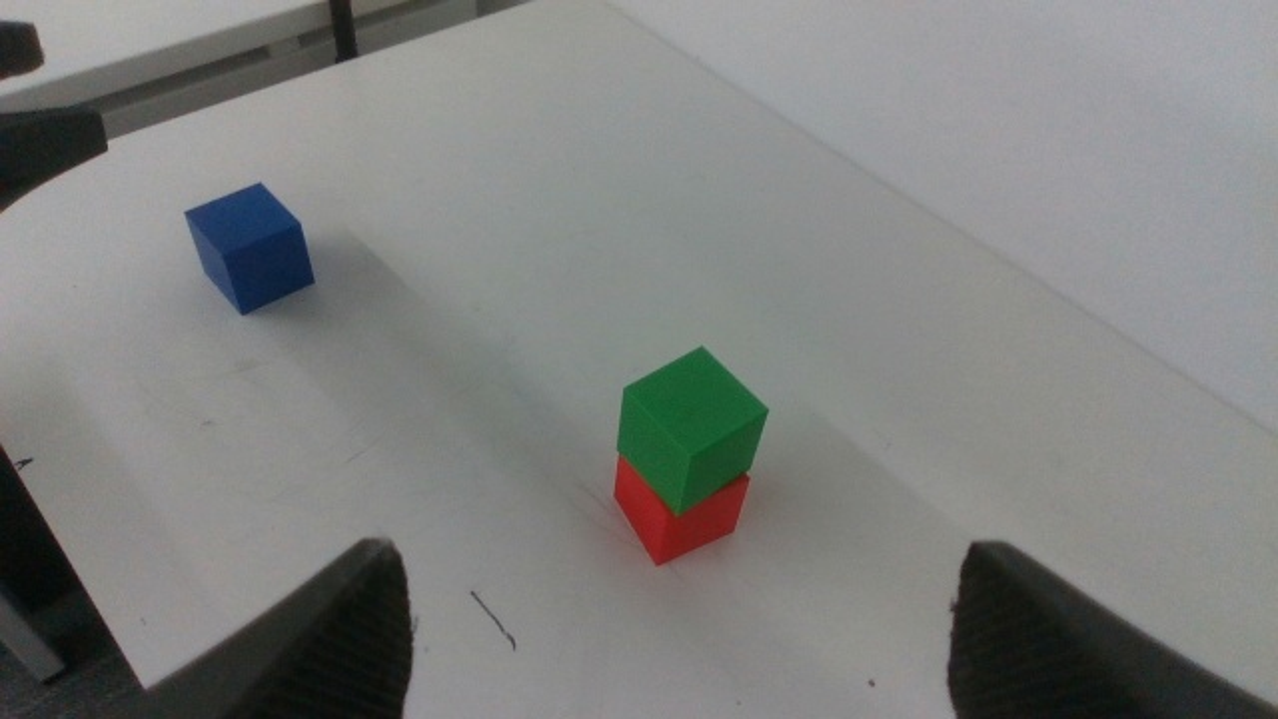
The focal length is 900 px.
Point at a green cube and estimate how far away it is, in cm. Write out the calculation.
Position in the image: (693, 416)
Edges: (638, 470), (739, 382)
Apparent size = sqrt((739 - 638)^2 + (470 - 382)^2) = 134 px
True size: about 6.6 cm
Depth = focal length * true size / apparent size = 900 * 6.6 / 134 = 44.3 cm
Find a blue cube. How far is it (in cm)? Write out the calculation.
Position in the image: (250, 242)
Edges: (230, 193), (273, 301)
Apparent size = sqrt((273 - 230)^2 + (301 - 193)^2) = 116 px
True size: about 7.0 cm
Depth = focal length * true size / apparent size = 900 * 7.0 / 116 = 54.3 cm
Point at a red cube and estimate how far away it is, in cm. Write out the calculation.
Position in the image: (671, 536)
Edges: (621, 507), (736, 524)
Apparent size = sqrt((736 - 621)^2 + (524 - 507)^2) = 116 px
True size: about 6.2 cm
Depth = focal length * true size / apparent size = 900 * 6.2 / 116 = 48.1 cm
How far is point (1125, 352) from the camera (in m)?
0.623
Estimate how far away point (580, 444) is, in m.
0.523
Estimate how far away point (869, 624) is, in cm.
46.3
